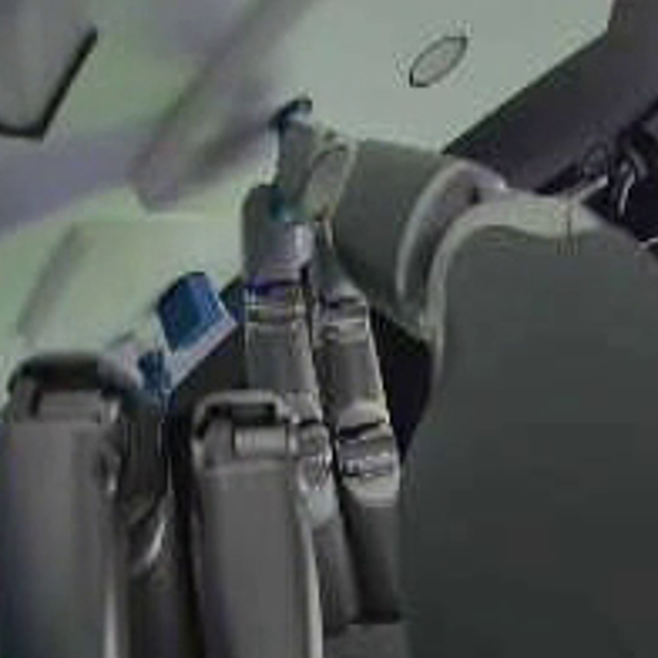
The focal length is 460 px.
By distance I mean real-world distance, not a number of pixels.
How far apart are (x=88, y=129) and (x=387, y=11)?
0.074 meters

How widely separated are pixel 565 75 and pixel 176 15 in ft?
0.754

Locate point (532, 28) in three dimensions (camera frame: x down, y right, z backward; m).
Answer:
(-0.098, 0.076, -0.153)

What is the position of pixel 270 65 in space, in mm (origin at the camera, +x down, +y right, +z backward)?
(-49, -15, -100)

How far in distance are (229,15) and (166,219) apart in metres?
0.064

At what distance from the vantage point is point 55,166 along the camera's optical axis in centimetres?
9.3

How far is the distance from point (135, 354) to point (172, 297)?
2.74 inches

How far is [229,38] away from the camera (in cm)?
9.2

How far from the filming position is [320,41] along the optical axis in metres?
0.101

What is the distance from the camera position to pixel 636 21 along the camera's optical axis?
7.60 inches

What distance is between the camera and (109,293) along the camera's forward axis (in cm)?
15.5

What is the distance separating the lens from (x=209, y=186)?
5.20 inches

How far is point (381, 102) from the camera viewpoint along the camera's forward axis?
144 millimetres

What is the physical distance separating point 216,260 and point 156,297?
2.7 cm

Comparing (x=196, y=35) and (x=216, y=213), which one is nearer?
(x=196, y=35)

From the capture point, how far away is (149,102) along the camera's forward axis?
0.096 metres

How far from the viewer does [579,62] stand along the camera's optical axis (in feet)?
0.699

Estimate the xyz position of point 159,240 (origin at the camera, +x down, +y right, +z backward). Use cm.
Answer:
(-2.3, -5.6, -14.6)

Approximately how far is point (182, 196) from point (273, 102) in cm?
3.5
